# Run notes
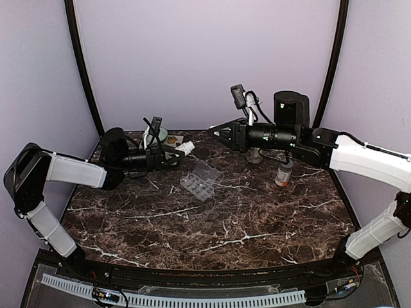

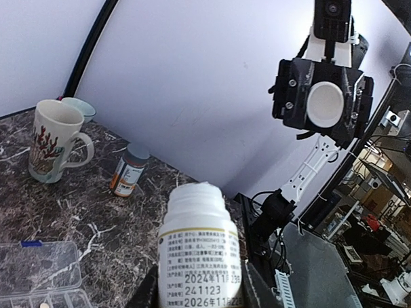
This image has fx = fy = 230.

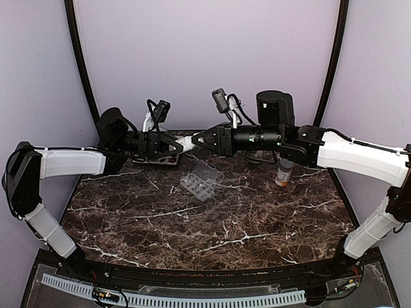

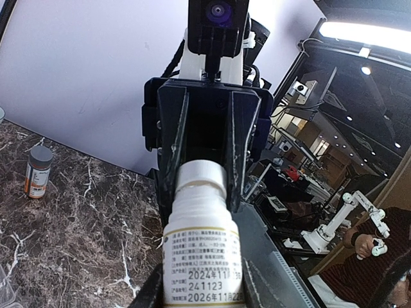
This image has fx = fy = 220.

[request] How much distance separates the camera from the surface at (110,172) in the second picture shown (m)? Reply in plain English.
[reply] The surface at (110,172) in the second picture shown lies at roughly 0.523 m from the camera.
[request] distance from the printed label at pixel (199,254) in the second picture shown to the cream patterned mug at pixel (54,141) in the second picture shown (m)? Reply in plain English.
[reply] A straight line from the printed label at pixel (199,254) in the second picture shown to the cream patterned mug at pixel (54,141) in the second picture shown would be 0.359 m long.
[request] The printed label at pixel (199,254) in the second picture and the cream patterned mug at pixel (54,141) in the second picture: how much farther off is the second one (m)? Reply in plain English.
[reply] The offset in depth of the cream patterned mug at pixel (54,141) in the second picture relative to the printed label at pixel (199,254) in the second picture is 0.255 m.
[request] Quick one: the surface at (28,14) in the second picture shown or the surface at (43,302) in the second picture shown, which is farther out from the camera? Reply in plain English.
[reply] Looking at the surface at (43,302) in the second picture shown and the surface at (28,14) in the second picture shown, the one further back is the surface at (28,14) in the second picture shown.
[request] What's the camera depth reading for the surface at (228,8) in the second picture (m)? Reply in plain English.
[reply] Along the camera's viewing axis, the surface at (228,8) in the second picture is 0.631 m out.
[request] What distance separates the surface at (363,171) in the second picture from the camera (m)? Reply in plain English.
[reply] The surface at (363,171) in the second picture lies at roughly 0.787 m from the camera.
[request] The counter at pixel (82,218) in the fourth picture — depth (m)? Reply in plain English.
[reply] The camera sees the counter at pixel (82,218) in the fourth picture at a depth of 0.436 m.
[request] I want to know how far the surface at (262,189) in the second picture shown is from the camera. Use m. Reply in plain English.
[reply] Measured from the camera, the surface at (262,189) in the second picture shown is 0.826 m away.
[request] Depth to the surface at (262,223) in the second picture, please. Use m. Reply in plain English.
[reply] The image puts the surface at (262,223) in the second picture at a depth of 0.613 m.
